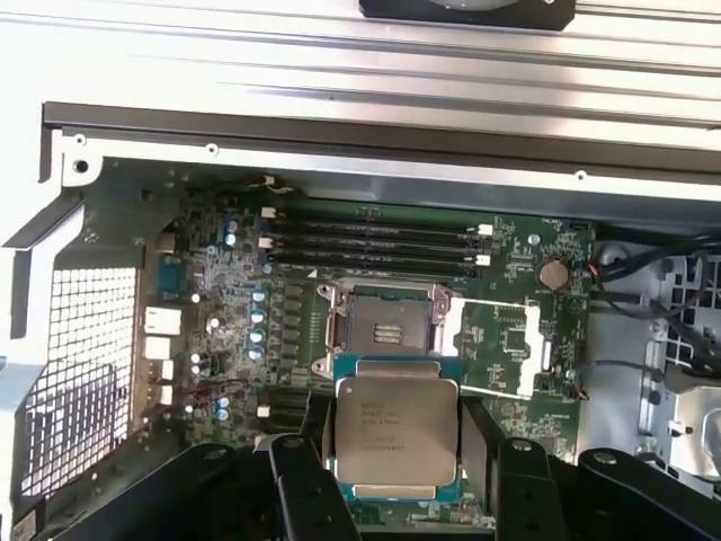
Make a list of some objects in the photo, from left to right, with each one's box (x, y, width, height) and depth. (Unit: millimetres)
black plastic part: [3, 192, 80, 58], 176 mm
black plastic part: [10, 250, 23, 89], 183 mm
black plastic part: [38, 126, 14, 58], 167 mm
green computer motherboard: [159, 190, 436, 335], 317 mm
black plastic part: [270, 435, 90, 106], 83 mm
black plastic part: [578, 449, 143, 92], 95 mm

